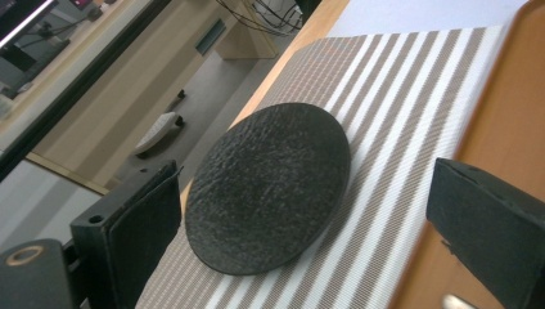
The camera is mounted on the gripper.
[INFO] point (366, 204) depth (from camera) (mm): 249
[INFO] depth to point (384, 149) (mm): 270
[INFO] d(point (435, 274), point (366, 204)) (mm): 75
[INFO] measured distance point (474, 291) to point (384, 149) (mm): 132
[INFO] point (183, 120) depth (mm): 1849
[INFO] point (435, 274) depth (mm): 192
